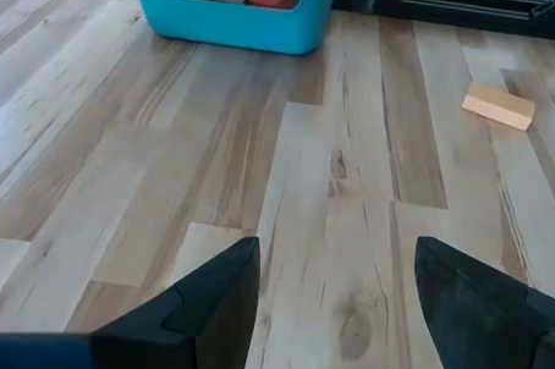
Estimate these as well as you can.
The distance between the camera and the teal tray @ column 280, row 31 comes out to 0.36 m.
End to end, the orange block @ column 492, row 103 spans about 0.06 m.
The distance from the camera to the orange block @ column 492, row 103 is 0.36 m.
